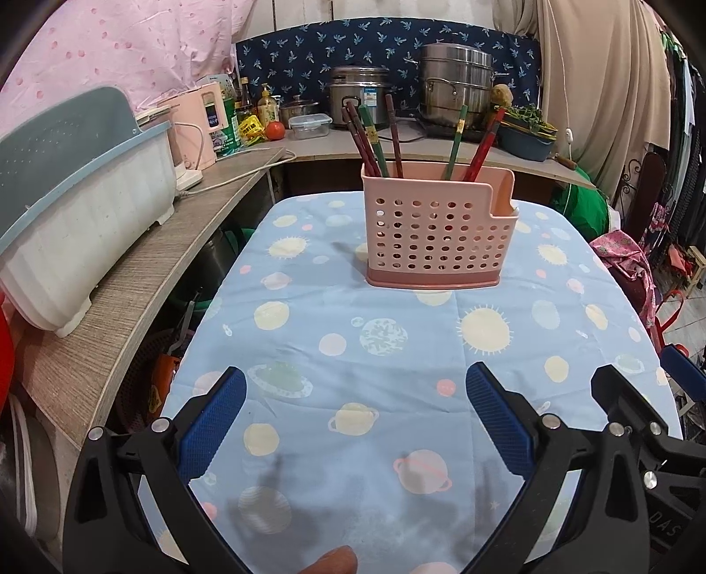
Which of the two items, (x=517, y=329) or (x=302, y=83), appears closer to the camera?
(x=517, y=329)

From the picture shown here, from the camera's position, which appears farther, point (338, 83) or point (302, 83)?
point (302, 83)

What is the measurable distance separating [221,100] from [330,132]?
453mm

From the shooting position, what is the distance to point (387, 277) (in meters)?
0.347

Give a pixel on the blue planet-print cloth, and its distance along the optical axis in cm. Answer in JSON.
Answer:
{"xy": [397, 353], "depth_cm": 27.7}

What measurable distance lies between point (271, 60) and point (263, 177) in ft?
2.573

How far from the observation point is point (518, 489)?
0.155m

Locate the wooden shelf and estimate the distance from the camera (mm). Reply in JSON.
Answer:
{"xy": [133, 287], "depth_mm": 280}

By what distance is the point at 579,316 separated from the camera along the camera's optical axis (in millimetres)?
279

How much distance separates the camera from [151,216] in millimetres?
358

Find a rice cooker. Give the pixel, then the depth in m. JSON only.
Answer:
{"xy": [358, 95], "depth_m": 0.801}

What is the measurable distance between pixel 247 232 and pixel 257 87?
0.845 meters

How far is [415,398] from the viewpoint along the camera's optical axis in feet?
0.783

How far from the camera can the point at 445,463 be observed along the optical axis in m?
0.189

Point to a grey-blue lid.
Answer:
(70,143)

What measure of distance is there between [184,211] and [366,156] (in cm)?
36.9

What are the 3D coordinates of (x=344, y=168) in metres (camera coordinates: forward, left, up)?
(0.830, 0.029, 0.383)

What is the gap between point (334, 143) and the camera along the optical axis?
78.1 cm

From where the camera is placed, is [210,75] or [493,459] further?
[210,75]

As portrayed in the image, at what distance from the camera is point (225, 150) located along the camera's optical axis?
744mm

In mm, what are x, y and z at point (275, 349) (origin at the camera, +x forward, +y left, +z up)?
(289, 87, -70)

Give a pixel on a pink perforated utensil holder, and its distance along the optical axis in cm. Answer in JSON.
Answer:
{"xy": [435, 232], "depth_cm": 28.9}
